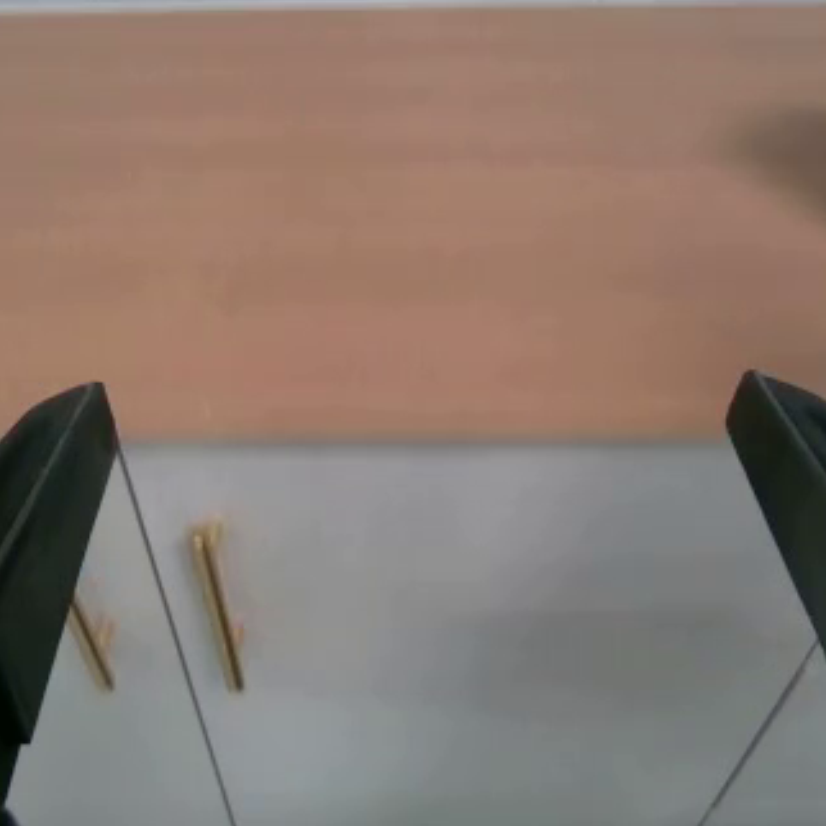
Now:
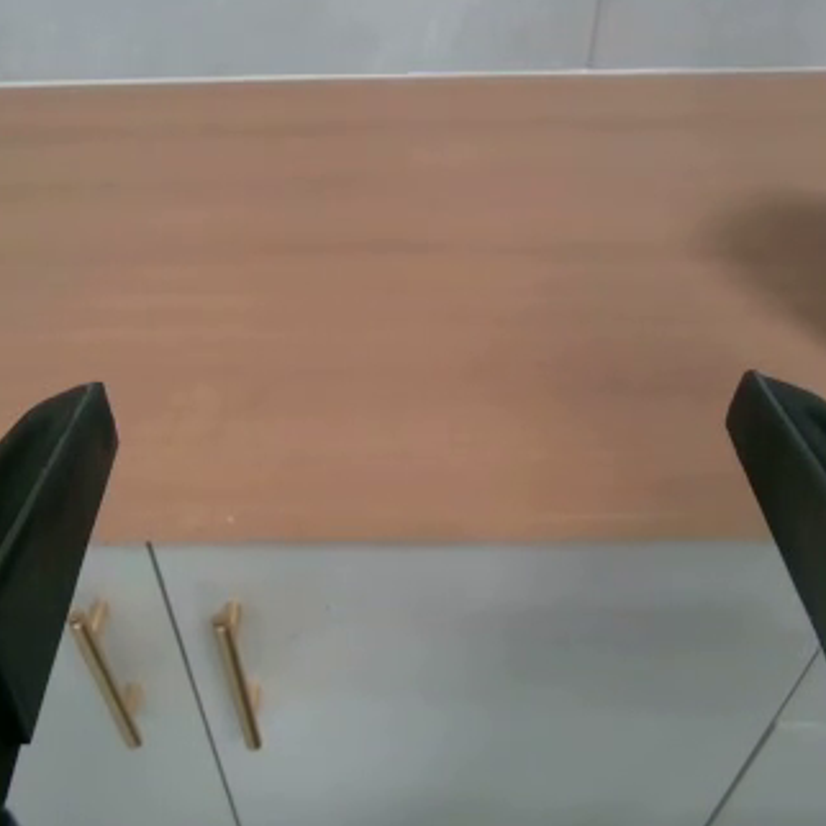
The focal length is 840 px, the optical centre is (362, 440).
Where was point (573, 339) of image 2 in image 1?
[588, 238]
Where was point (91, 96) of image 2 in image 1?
[73, 19]
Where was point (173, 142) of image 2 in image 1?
[158, 59]
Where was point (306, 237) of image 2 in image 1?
[299, 143]
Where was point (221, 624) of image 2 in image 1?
[199, 537]
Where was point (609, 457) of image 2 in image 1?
[631, 349]
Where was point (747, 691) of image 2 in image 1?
[774, 630]
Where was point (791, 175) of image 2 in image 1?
[816, 92]
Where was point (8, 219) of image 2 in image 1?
out of view
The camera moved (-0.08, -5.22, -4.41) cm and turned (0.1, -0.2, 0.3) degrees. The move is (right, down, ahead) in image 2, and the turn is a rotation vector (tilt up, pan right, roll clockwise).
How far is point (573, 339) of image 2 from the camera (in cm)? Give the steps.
In image 1: (588, 238)
Lens distortion: small
With the camera's turn undone = (588, 238) rotated by (-0.1, 0.2, -0.3) degrees = (590, 238)
Parallax in y = 238 - 339 = -101 px
Pixels from centre = 238 - 440 = -202 px
Depth = (focal length · move down - pixels from centre · move ahead) / parallax = (840 · (-5.22) - (-202) · (-4.41)) / (-101) = (-4384.8 - 890.82) / (-101) = -5275.62 / (-101) = 52.2 cm
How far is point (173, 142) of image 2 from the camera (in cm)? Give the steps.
In image 1: (158, 59)
Lens distortion: small
With the camera's turn undone = (158, 59) rotated by (-0.1, 0.2, -0.3) degrees = (159, 62)
Parallax in y = 62 - 142 = -80 px
Pixels from centre = 62 - 440 = -378 px
Depth = (focal length · move down - pixels from centre · move ahead) / parallax = (840 · (-5.22) - (-378) · (-4.41)) / (-80) = (-4384.8 - 1666.98) / (-80) = -6051.78 / (-80) = 75.6 cm
